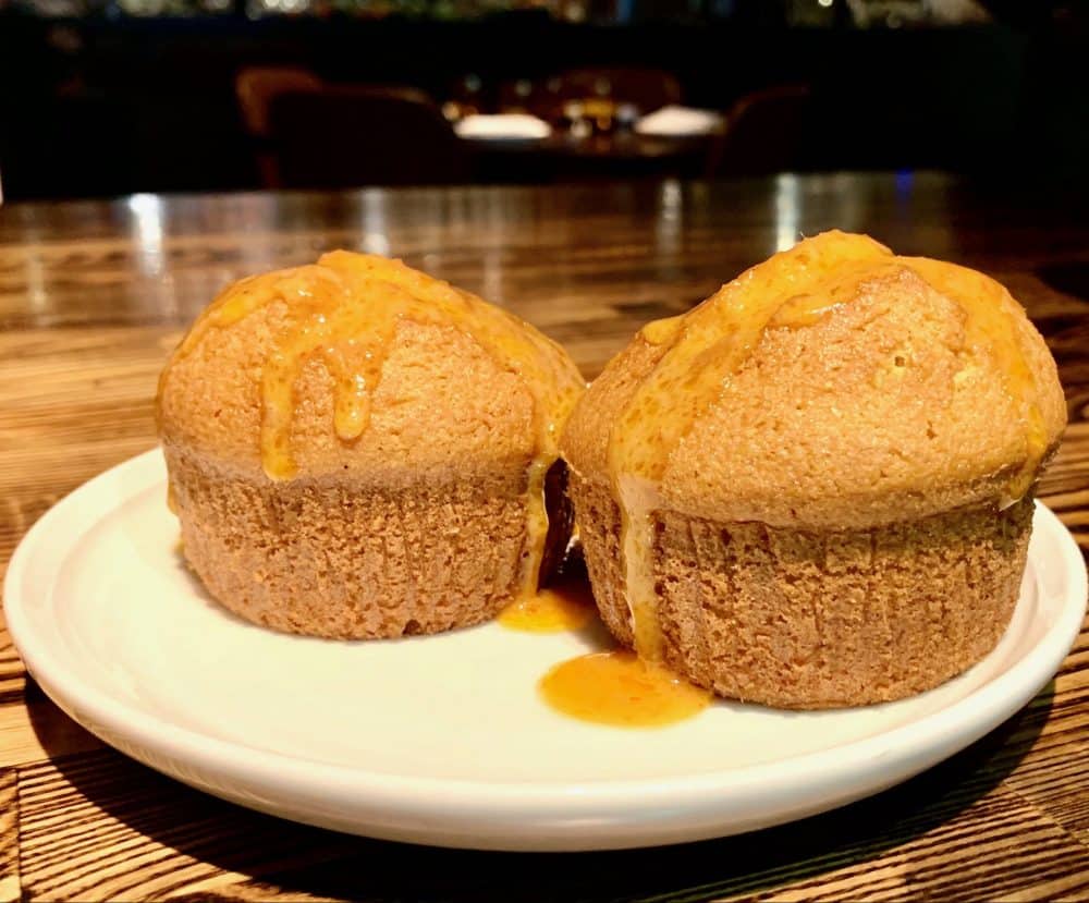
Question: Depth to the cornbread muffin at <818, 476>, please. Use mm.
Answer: 282 mm

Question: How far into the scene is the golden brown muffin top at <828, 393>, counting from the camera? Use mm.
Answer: 286 mm

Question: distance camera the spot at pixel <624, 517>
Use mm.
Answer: 303 mm

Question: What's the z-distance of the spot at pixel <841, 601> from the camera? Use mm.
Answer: 293 mm

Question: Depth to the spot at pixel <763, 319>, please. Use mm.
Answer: 295 mm

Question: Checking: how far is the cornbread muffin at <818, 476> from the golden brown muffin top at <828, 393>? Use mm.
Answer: 14 mm

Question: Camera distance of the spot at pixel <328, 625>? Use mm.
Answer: 329 mm

